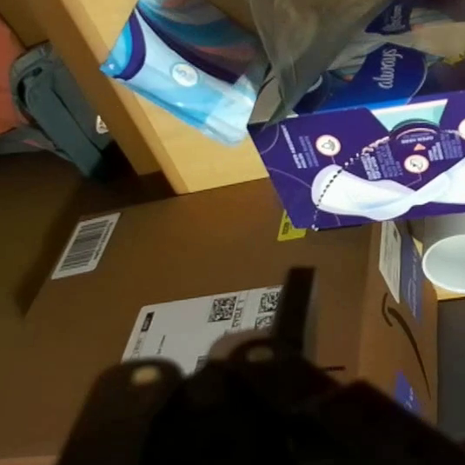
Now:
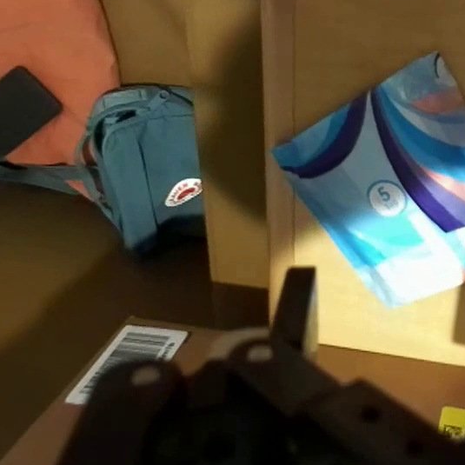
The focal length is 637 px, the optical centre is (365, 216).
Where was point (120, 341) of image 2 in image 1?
[77, 233]
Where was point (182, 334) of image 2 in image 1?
[117, 215]
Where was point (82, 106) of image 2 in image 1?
[1, 77]
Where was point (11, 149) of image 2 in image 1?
out of view
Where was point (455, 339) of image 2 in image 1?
hidden
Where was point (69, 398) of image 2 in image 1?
[54, 276]
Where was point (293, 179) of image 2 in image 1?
[124, 82]
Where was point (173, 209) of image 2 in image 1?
[106, 134]
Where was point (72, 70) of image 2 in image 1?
out of view
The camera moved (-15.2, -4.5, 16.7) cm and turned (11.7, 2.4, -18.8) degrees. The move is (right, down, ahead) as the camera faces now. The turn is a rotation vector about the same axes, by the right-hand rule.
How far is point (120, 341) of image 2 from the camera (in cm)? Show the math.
Same point in image 1: (77, 233)
Lens distortion: small
Corrected for the turn = (77, 233) rotated by (-11.7, -2.4, 18.8) degrees = (30, 262)
Shift in x = 30 - 120 = -90 px
Pixels from centre = 30 - 365 = -335 px
Depth = (focal length · move right - pixels from centre · move ahead) / shift = (637 · (-15.2) - (-335) · 16.7) / (-90) = (-9682.4 - (-5594.5)) / (-90) = -4087.9 / (-90) = 45.4 cm
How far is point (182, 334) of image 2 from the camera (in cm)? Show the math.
Same point in image 1: (117, 215)
Lens distortion: small
Corrected for the turn = (117, 215) rotated by (-11.7, -2.4, 18.8) degrees = (77, 258)
Shift in x = 77 - 182 = -105 px
Pixels from centre = 77 - 365 = -288 px
Depth = (focal length · move right - pixels from centre · move ahead) / shift = (637 · (-15.2) - (-288) · 16.7) / (-105) = (-9682.4 - (-4809.6)) / (-105) = -4872.8 / (-105) = 46.4 cm
